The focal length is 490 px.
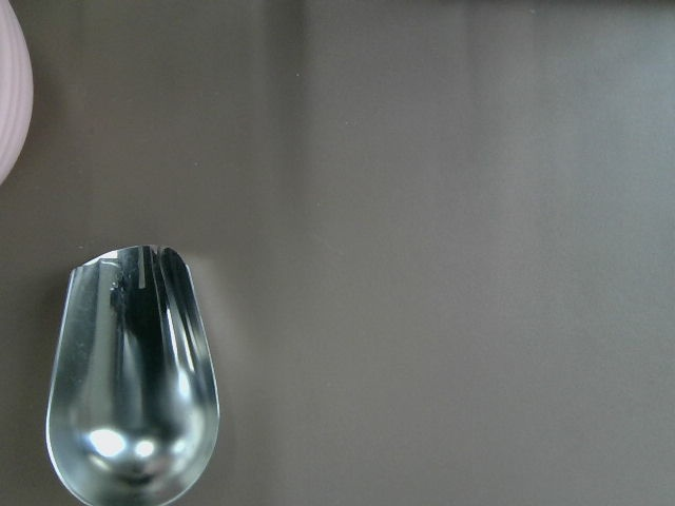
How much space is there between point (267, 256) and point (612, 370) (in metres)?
0.229

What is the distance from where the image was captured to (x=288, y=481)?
12.24 inches

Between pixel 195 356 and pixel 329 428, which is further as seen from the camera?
pixel 329 428

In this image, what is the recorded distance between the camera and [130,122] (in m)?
0.297

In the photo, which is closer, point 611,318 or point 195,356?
point 195,356

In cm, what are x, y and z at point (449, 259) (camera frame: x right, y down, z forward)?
(6.9, 0.5, 30.3)

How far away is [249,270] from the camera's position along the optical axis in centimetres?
30.3

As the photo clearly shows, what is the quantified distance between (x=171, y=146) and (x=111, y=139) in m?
0.037

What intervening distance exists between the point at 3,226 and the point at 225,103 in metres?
0.157

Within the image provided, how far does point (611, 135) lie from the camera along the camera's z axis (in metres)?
0.299

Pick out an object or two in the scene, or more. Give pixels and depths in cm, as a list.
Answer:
- metal scoop [132, 381]: 28.1 cm

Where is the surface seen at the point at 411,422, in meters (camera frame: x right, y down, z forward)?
(0.046, 0.108, 0.309)

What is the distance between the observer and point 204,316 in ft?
1.003

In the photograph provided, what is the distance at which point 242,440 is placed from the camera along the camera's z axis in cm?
30.9

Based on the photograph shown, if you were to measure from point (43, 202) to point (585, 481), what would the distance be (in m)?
0.384

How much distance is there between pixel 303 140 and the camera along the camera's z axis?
0.980 feet

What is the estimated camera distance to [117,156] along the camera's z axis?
11.76 inches
